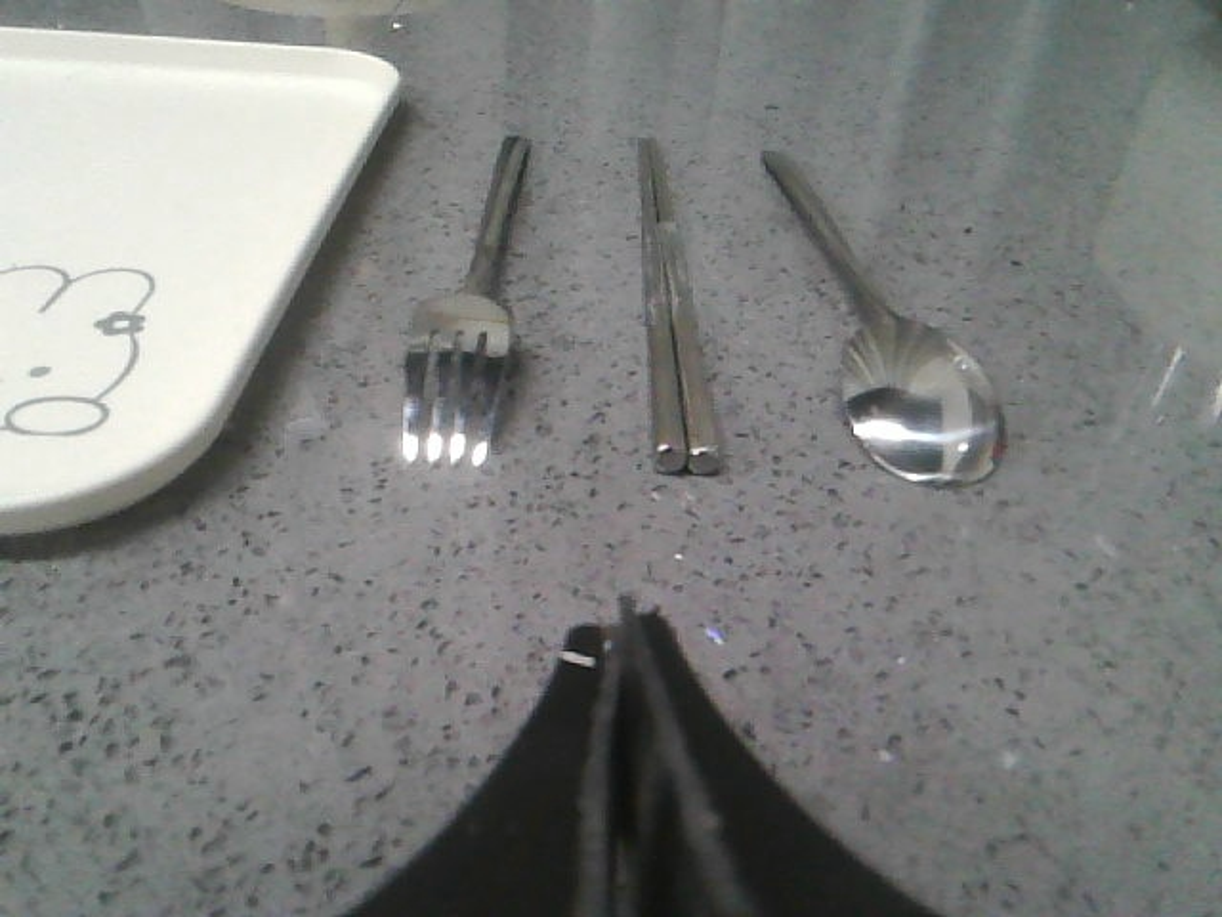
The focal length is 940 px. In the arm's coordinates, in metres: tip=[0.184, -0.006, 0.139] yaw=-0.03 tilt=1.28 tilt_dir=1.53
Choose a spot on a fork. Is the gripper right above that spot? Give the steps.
Fork: pixel (463, 344)
Spot straight below the gripper: (624, 845)
Gap right in the image ≈ -0.035 m
Gap up in the image ≈ 0.113 m
Image right, in the arm's axes = (cos(yaw), sin(yaw)) = (cos(-0.03), sin(-0.03)) = (1.000, -0.030)
Image up, in the arm's axes = (-sin(yaw), cos(yaw)) = (0.030, 1.000)
Move = gap right · image right + gap up · image up = -0.035 · (1.000, -0.030) + 0.113 · (0.030, 1.000) = (-0.032, 0.114) m
Goal = tip + move = (0.184, -0.006) + (-0.032, 0.114) = (0.152, 0.108) m
Length of the move = √((-0.032)² + 0.114²) = 0.118 m
Lined up (within 0.02 m)? 0.118 ≥ 0.02, so no
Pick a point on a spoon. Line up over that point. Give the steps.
Spoon: pixel (898, 365)
Spot straight below the gripper: (624, 845)
Gap right in the image ≈ 0.070 m
Gap up in the image ≈ 0.123 m
Image right, in the arm's axes = (cos(yaw), sin(yaw)) = (cos(-0.03), sin(-0.03)) = (1.000, -0.030)
Image up, in the arm's axes = (-sin(yaw), cos(yaw)) = (0.030, 1.000)
Move = gap right · image right + gap up · image up = 0.070 · (1.000, -0.030) + 0.123 · (0.030, 1.000) = (0.074, 0.121) m
Goal = tip + move = (0.184, -0.006) + (0.074, 0.121) = (0.258, 0.115) m
Length of the move = √(0.074² + 0.121²) = 0.142 m
Already lined up (within 0.02 m)? 0.142 ≥ 0.02, so no
